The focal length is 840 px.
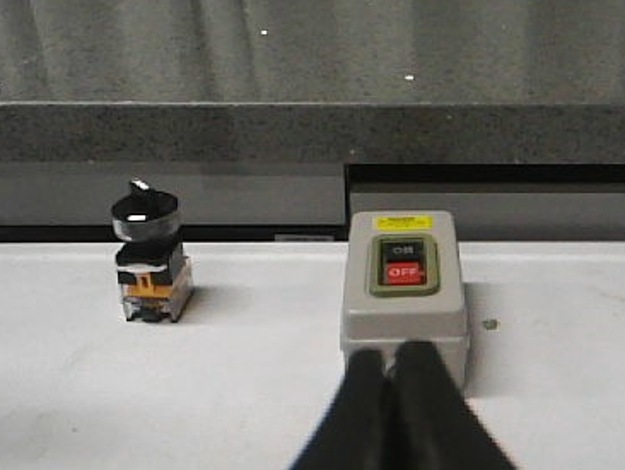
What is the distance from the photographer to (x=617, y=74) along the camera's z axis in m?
0.519

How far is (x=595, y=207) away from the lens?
0.513 meters

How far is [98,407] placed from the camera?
41.3 cm

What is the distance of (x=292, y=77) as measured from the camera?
542 millimetres

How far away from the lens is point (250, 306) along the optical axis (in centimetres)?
48.1

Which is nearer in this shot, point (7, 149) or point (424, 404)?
point (424, 404)

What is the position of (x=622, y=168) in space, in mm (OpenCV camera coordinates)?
(189, -40, 498)

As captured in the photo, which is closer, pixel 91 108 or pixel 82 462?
pixel 82 462

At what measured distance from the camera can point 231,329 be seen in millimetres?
461

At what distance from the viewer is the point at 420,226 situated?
443mm

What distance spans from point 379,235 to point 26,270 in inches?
8.99

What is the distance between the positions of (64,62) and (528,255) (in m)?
0.340

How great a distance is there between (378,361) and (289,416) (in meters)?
0.297

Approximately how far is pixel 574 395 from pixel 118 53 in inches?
15.63

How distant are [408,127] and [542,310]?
13.0 centimetres

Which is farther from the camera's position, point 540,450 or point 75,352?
point 75,352

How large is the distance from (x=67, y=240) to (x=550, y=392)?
33.0 centimetres

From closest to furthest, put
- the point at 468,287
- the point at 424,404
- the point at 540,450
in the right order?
the point at 424,404 < the point at 540,450 < the point at 468,287

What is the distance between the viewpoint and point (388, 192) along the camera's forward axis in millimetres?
524

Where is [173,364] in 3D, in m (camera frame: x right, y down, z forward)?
(-0.069, 0.065, 0.437)

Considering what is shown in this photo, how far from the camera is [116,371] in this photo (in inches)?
17.15

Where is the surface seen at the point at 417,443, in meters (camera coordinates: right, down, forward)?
(0.011, 0.021, 0.087)

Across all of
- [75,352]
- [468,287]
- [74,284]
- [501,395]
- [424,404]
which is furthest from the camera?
[74,284]
